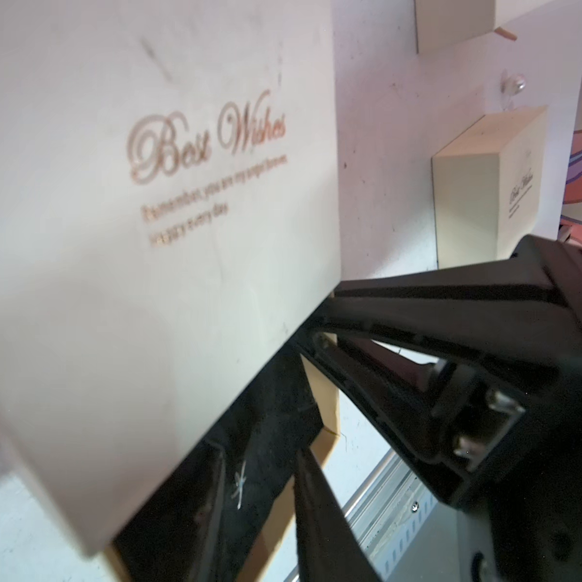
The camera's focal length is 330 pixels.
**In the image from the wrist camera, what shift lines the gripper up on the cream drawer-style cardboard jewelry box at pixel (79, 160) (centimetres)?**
left by 2.4, up by 8.2

